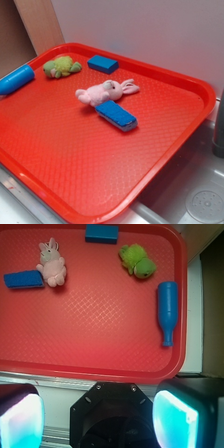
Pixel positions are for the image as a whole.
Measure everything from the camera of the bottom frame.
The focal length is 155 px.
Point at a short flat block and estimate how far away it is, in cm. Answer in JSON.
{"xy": [101, 234], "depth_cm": 28.2}
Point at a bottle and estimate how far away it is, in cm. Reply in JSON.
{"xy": [167, 310], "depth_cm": 25.2}
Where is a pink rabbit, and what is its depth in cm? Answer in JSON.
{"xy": [51, 264], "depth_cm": 26.5}
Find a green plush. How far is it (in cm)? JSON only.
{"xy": [137, 264], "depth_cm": 26.4}
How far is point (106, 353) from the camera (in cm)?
27.7
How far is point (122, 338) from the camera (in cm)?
27.9
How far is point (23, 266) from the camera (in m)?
0.295
